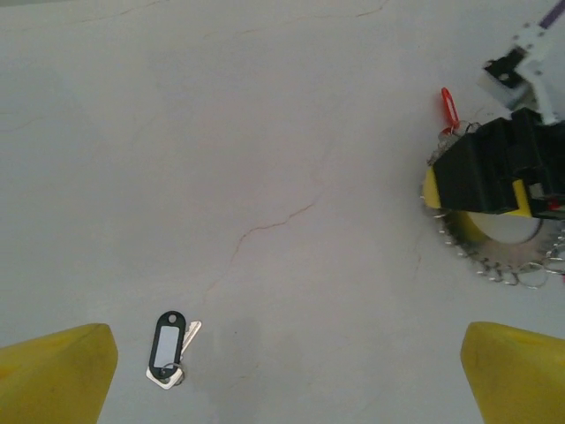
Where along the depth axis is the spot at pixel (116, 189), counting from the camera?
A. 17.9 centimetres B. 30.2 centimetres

B. 30.2 centimetres

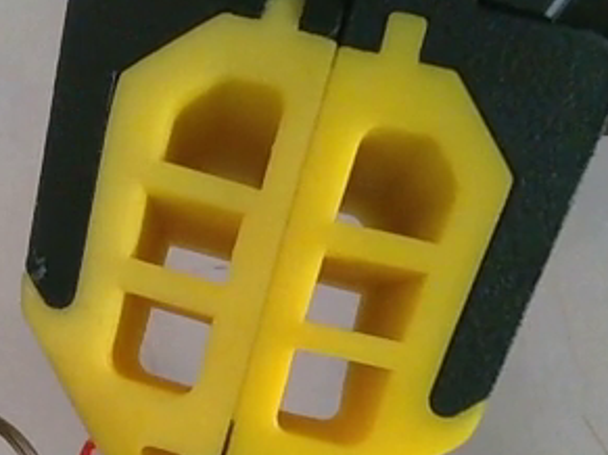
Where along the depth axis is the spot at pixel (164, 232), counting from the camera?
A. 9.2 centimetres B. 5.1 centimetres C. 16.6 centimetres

A. 9.2 centimetres

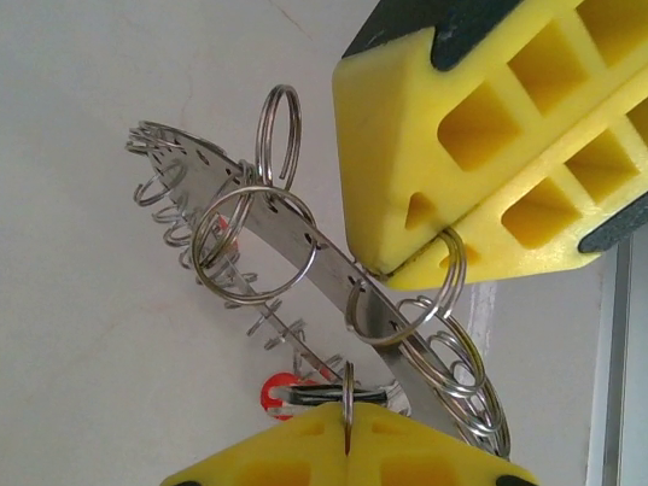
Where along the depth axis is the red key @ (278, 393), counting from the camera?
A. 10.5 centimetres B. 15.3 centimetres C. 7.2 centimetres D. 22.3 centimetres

D. 22.3 centimetres

